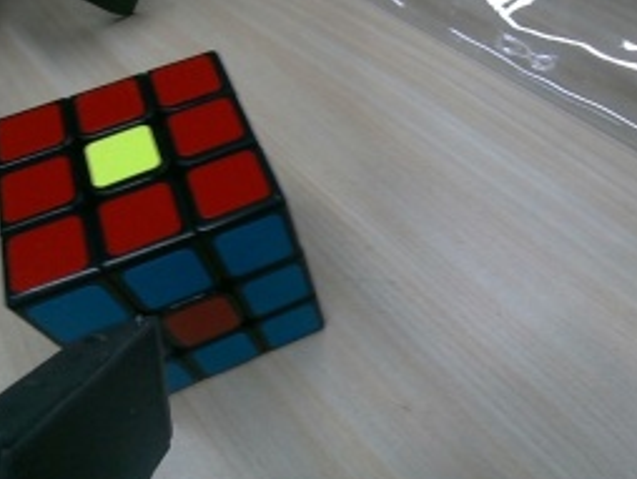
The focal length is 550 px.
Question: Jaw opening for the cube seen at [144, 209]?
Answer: 5.5cm

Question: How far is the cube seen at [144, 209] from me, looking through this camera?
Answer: 11.1cm

